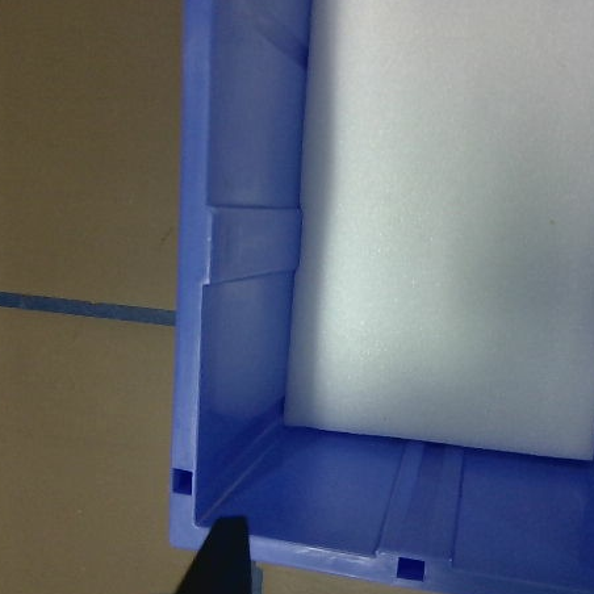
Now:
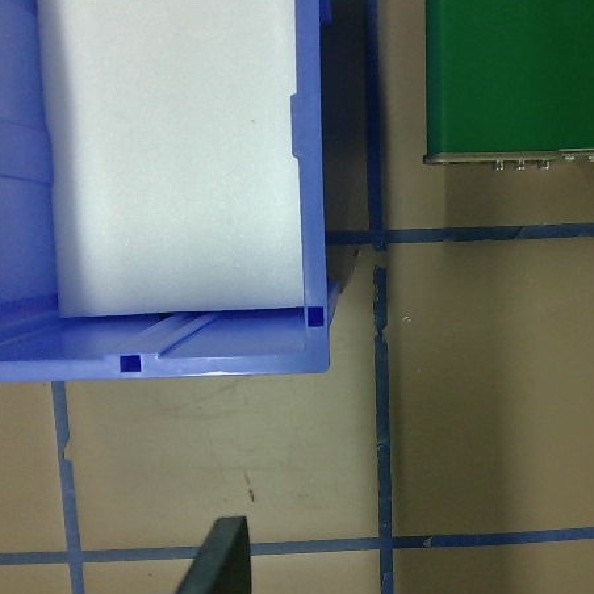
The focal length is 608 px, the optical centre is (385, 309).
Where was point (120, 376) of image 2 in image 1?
[393, 582]
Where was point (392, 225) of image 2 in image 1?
out of view
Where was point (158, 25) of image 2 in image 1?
[452, 92]
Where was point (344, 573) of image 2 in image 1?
out of view
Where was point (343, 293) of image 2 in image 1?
out of view
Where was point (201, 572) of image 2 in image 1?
on the gripper
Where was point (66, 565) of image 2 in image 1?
out of view
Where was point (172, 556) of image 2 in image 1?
out of view
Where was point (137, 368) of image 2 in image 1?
[418, 577]
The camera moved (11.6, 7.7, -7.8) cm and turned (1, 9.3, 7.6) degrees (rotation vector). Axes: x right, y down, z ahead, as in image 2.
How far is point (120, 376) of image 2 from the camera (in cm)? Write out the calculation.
Same point in image 1: (393, 582)
Lens distortion: small
Corrected for the turn = (393, 582) rotated by (-1, -9.3, -7.6) degrees = (331, 600)
Parallax in y = 600 - 376 = 224 px
Pixels from centre = 600 - 309 = 291 px
Depth = (focal length * move down - pixels from centre * move ahead) / parallax = (608 * 7.7 - 291 * (-7.8)) / 224 = (4681.6 - (-2269.8)) / 224 = 6951.4 / 224 = 31.0 cm
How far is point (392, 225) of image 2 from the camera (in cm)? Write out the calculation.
Same point in image 1: out of view, so can't triangulate
Depth: about 44.3 cm
